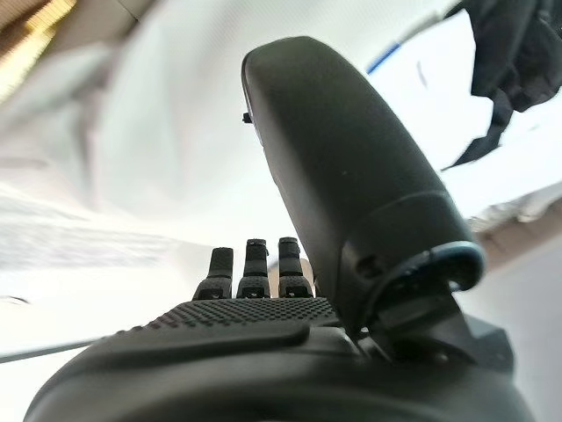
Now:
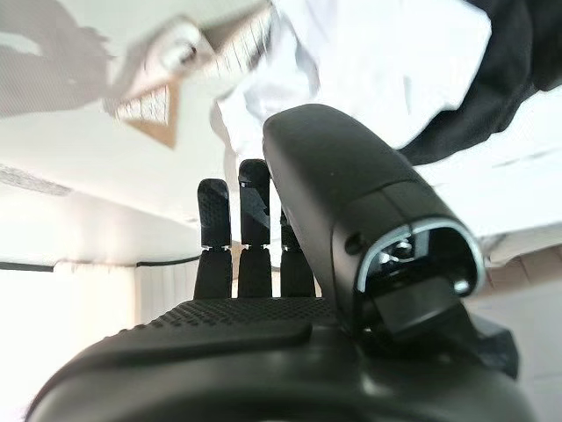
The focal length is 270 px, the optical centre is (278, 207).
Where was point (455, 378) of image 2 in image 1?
on the gripper
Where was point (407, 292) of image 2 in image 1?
on the gripper
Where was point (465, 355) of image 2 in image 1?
on the gripper
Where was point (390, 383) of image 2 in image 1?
on the gripper
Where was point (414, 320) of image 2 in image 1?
on the gripper
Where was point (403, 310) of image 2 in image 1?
on the gripper
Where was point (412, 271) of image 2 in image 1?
on the gripper
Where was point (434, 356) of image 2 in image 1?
on the gripper
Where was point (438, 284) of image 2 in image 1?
on the gripper
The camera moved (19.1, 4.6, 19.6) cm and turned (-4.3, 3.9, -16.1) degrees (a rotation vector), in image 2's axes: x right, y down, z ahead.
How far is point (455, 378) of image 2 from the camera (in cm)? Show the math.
Match in image 1: it moves with the camera, so can't triangulate
Estimated depth ≈ 4.4 cm
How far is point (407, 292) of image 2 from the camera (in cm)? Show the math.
Match in image 1: it moves with the camera, so can't triangulate
Estimated depth ≈ 5.2 cm
